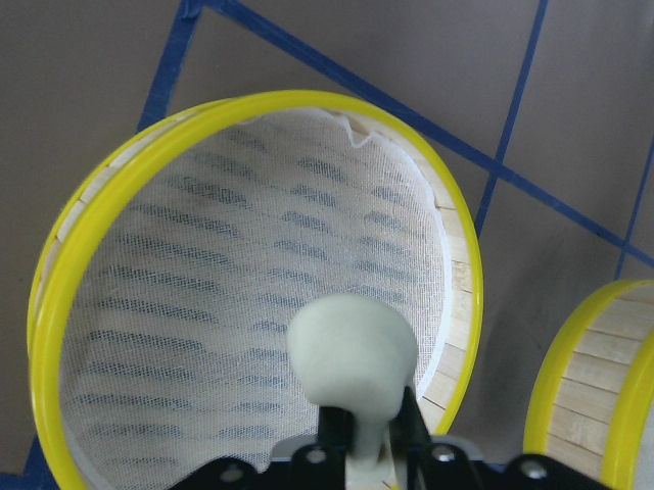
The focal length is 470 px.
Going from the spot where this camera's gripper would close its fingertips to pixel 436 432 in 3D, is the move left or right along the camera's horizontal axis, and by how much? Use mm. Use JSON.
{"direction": "right", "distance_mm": 47}

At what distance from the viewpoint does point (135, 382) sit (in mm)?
210

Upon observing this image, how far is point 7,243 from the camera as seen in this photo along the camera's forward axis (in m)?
0.19

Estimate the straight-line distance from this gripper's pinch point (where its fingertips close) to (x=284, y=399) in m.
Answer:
0.10

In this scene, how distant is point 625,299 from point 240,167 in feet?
0.96

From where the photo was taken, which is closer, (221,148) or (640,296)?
(221,148)

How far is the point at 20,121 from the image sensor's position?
0.19m

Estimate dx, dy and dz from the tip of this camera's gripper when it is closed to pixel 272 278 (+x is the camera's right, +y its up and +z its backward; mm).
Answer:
(-42, 41, -85)

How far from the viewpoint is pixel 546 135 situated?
0.39 metres

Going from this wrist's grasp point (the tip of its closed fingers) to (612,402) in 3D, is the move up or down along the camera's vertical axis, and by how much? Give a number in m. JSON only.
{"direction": "down", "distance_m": 0.041}

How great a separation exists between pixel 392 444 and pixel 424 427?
0.073 feet

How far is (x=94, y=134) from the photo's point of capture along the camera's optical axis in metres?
0.20

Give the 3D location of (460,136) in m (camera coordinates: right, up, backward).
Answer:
(0.090, 0.075, -0.330)

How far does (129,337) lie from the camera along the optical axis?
0.21 m

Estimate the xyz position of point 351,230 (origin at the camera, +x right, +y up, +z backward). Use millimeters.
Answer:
(11, 8, -261)

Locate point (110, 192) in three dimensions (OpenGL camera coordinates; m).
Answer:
(-0.073, 0.017, -0.156)

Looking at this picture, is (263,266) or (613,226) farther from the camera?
(613,226)

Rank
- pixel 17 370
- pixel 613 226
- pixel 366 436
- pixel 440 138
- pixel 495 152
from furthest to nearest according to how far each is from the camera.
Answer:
pixel 613 226 > pixel 495 152 > pixel 440 138 > pixel 17 370 > pixel 366 436

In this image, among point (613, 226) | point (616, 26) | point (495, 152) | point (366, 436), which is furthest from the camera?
point (613, 226)

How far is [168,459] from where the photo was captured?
0.22 metres

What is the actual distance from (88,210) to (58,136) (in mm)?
64

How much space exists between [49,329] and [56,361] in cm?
1.2

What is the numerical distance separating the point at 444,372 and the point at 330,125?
15.4 centimetres

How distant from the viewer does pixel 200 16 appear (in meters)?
0.22

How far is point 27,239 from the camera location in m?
0.20

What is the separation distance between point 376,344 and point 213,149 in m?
0.12
